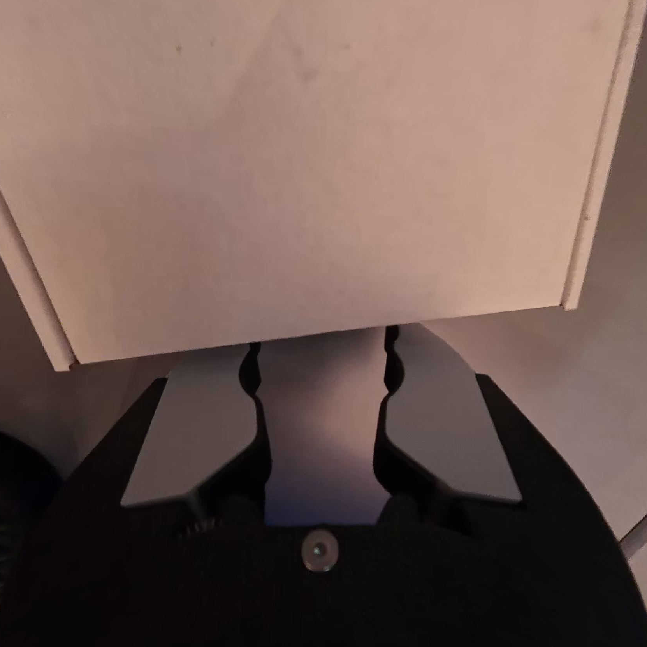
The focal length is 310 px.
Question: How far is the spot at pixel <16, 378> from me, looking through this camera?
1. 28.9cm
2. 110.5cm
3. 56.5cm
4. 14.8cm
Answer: 4. 14.8cm

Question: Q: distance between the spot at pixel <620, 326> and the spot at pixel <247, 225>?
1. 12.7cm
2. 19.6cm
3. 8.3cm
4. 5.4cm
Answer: 2. 19.6cm

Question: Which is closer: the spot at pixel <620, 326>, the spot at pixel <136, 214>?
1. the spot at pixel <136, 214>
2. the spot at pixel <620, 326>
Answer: 1. the spot at pixel <136, 214>

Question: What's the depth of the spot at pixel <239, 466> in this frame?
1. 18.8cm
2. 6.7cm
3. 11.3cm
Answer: 2. 6.7cm

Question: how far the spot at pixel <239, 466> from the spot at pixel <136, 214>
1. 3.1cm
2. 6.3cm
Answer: 2. 6.3cm

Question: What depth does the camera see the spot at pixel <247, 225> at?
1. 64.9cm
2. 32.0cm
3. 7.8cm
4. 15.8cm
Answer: 3. 7.8cm

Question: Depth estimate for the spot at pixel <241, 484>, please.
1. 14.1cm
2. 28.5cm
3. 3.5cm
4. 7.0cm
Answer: 4. 7.0cm

